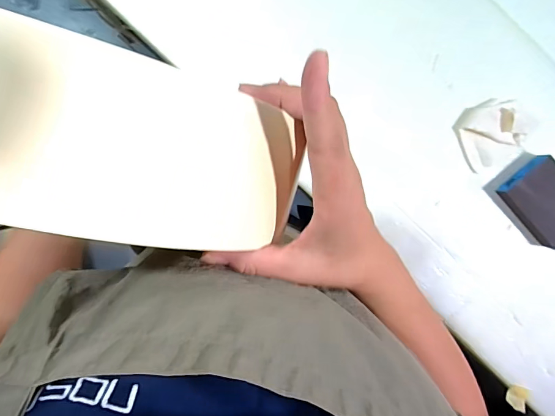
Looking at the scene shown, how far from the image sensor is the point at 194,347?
0.165 meters

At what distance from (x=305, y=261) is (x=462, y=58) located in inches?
15.07

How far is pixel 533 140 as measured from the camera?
1.596 feet

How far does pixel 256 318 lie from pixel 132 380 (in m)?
0.059

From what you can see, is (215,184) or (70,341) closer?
(70,341)

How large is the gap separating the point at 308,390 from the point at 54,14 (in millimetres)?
1386

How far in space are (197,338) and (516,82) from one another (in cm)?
49.3

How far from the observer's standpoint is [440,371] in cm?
28.6

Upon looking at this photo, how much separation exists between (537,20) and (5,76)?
59.7 centimetres

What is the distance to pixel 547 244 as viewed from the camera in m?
0.463

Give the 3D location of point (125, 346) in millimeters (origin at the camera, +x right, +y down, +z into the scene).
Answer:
(-64, 58, 160)

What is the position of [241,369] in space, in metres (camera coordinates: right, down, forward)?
(-0.015, 0.067, 0.160)

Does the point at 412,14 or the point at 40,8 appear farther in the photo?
the point at 40,8

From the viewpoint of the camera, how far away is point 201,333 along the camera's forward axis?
171 millimetres

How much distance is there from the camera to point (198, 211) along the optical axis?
216 millimetres

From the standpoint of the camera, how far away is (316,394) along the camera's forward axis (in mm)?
165

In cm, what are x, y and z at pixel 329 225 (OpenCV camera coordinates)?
(2.8, 1.0, 20.8)

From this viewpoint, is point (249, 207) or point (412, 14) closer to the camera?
point (249, 207)

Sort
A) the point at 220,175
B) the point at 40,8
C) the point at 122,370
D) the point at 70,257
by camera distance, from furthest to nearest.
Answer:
the point at 40,8 → the point at 70,257 → the point at 220,175 → the point at 122,370

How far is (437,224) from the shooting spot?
1.628ft

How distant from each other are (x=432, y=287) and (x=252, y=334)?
384mm

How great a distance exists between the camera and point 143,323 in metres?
0.170

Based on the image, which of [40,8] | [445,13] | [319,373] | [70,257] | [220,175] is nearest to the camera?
[319,373]
